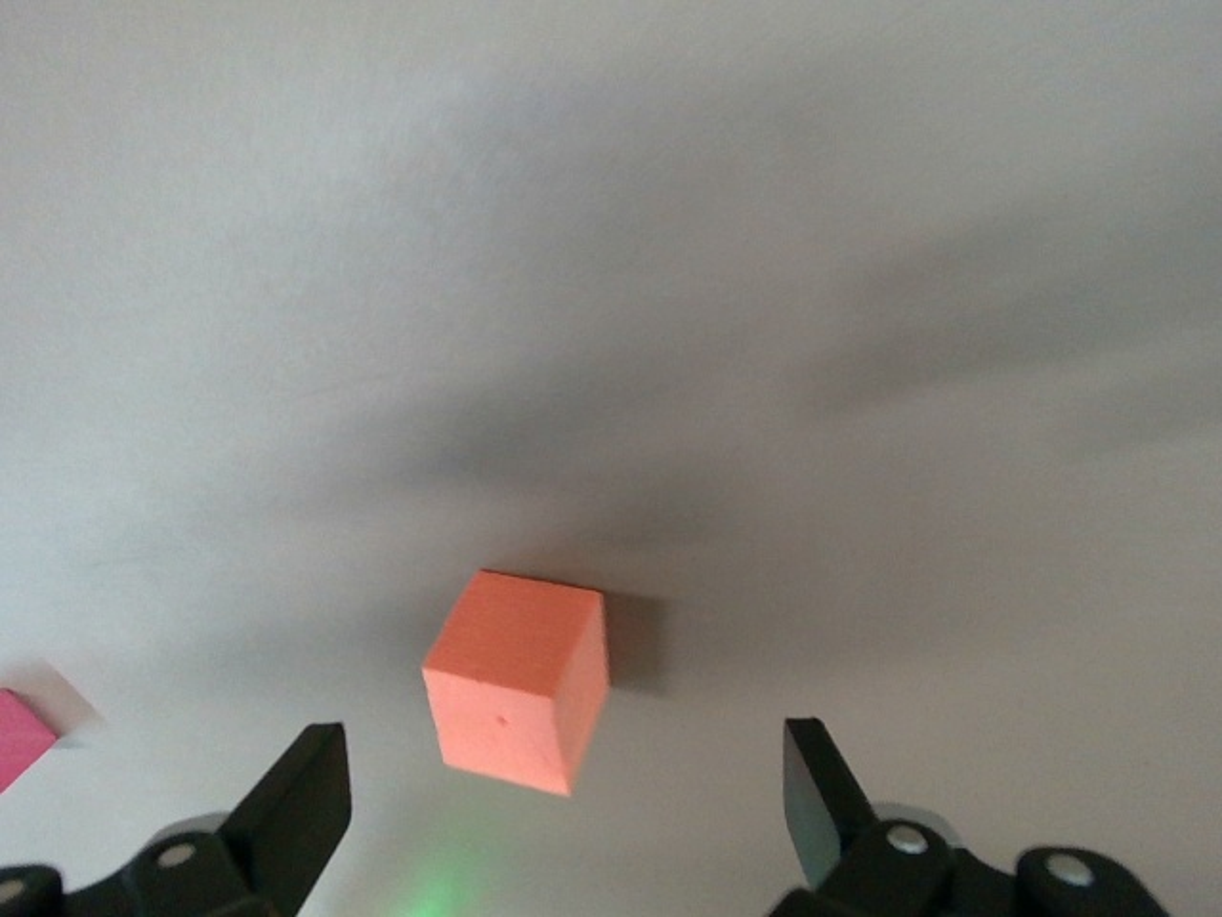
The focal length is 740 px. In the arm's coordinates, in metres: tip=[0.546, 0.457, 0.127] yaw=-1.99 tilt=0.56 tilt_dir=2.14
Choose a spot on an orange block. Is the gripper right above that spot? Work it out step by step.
Orange block: pixel (520, 681)
Spot straight below the gripper: (700, 431)
Error right in the image ≈ -0.055 m
Error up in the image ≈ -0.091 m
Image right, in the arm's axes = (cos(yaw), sin(yaw)) = (cos(-1.99), sin(-1.99)) = (-0.407, -0.913)
Image up, in the arm's axes = (-sin(yaw), cos(yaw)) = (0.913, -0.407)
Move = error right · image right + error up · image up = -0.055 · (-0.407, -0.913) + (-0.091) · (0.913, -0.407) = (-0.061, 0.087) m
New position = tip + move = (0.546, 0.457) + (-0.061, 0.087) = (0.485, 0.544) m
Distance to move = √((-0.061)² + 0.087²) = 0.106 m
Lined up (within 0.02 m)? 0.106 ≥ 0.02, so no
